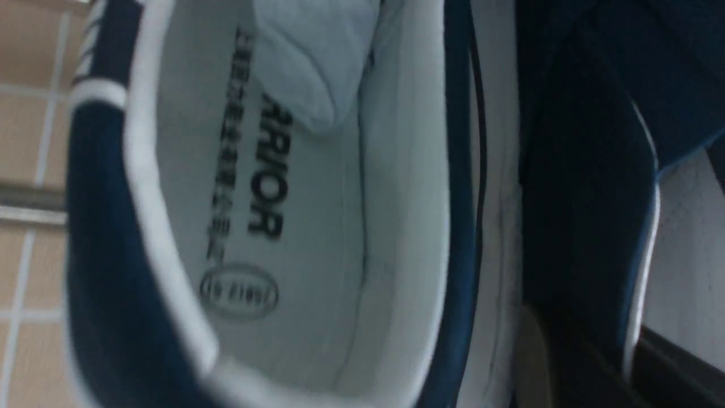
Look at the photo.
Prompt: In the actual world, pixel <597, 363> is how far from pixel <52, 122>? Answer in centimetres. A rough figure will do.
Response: ~21cm.

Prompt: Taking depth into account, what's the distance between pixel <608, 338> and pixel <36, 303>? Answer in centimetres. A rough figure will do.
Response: ~19cm.

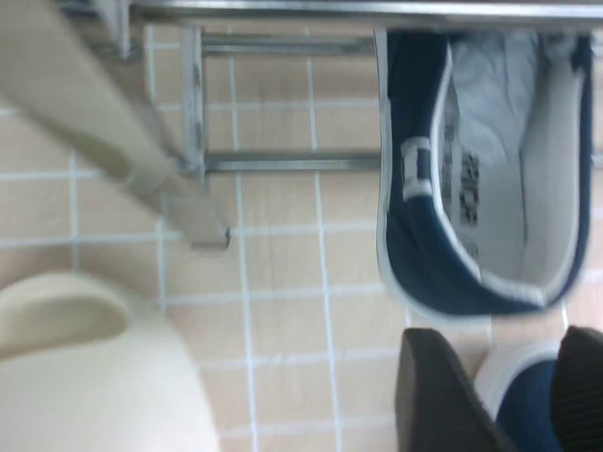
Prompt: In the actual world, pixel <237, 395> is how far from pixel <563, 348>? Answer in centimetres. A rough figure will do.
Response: ~24cm.

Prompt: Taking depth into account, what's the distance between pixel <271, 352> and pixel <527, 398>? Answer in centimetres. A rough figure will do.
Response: ~15cm.

